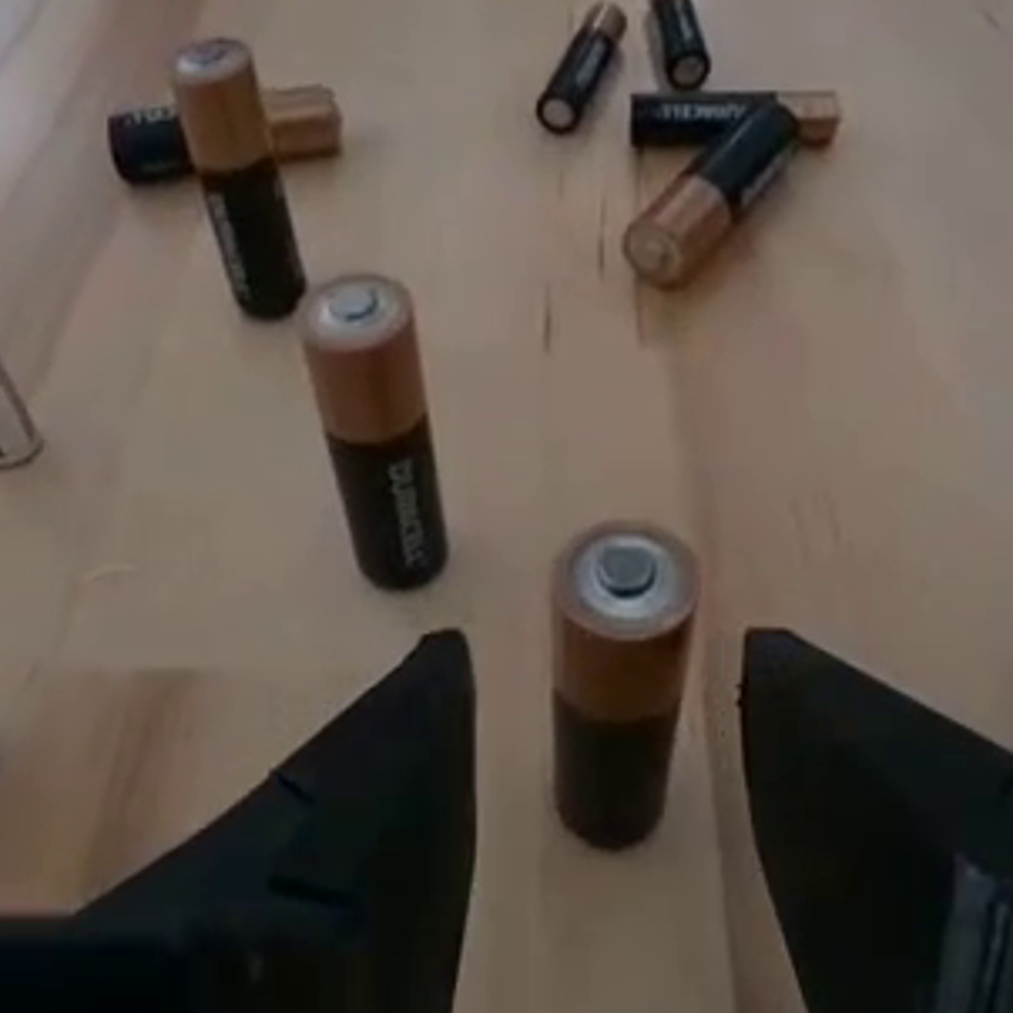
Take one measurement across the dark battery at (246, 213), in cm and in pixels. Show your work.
Real size ~ 4.9 cm
Edges: (205, 43), (271, 317)
Size in pixels = sqrt((271 - 205)**2 + (317 - 43)**2) = 282 px
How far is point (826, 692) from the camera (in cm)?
8.8
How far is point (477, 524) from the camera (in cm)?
16.8
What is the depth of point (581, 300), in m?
0.202
